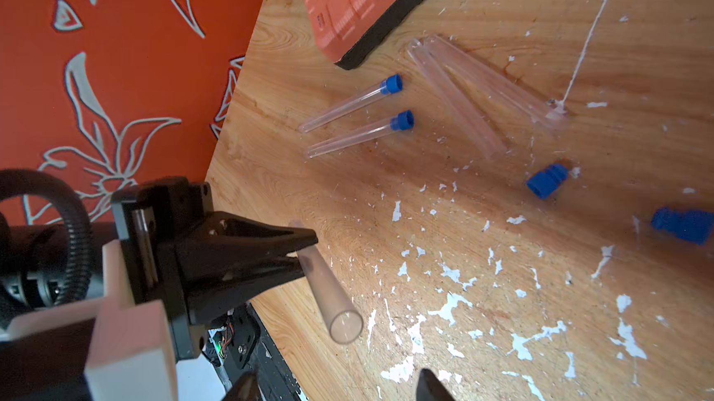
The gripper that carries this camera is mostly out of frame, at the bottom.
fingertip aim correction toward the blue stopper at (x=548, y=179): right: 14 centimeters, up: 3 centimeters
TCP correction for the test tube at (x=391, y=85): right: 5 centimeters, up: 8 centimeters
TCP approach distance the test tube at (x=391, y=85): 26 centimeters
